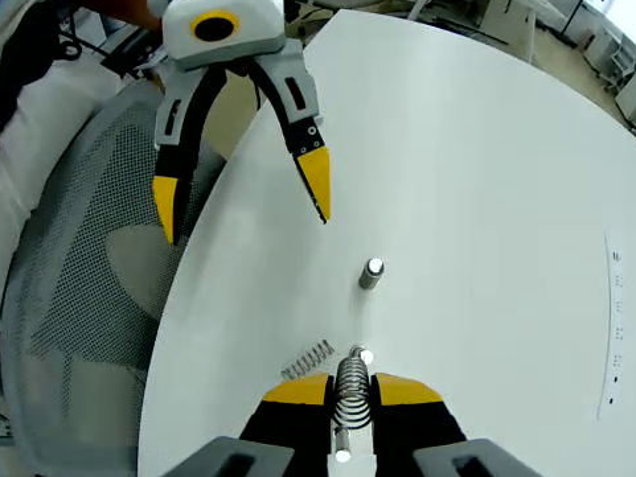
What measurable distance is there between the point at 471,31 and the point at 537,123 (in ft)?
7.963

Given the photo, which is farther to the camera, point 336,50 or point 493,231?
point 336,50

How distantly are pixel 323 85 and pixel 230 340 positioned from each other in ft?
1.216

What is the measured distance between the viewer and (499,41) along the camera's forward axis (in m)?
1.724

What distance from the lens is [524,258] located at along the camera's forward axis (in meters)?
0.267

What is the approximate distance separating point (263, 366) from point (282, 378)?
0.021 m

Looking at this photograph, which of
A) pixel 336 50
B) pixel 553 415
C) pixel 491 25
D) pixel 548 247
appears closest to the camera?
pixel 553 415

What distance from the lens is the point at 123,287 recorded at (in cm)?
27.3

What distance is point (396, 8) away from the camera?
5.695 feet

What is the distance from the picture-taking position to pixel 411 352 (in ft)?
0.792

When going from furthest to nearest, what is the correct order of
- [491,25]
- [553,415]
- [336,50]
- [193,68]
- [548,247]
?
1. [491,25]
2. [336,50]
3. [548,247]
4. [553,415]
5. [193,68]

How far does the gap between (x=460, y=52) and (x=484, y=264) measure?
47.0cm

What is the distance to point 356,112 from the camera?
35.8 cm

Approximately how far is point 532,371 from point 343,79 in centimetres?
48.1

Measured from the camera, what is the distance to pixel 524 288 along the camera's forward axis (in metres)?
0.254

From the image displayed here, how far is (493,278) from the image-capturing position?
0.860ft

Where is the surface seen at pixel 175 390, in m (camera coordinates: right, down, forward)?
(-0.157, 0.157, 0.236)

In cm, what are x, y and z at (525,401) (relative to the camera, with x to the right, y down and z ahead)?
(22.4, 18.2, 20.5)

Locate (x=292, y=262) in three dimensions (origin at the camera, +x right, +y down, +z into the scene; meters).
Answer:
(-0.026, 0.024, 0.282)

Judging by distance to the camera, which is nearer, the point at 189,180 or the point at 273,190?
the point at 189,180

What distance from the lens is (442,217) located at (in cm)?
29.2

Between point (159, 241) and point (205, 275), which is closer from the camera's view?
point (205, 275)

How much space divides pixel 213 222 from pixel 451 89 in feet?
1.368
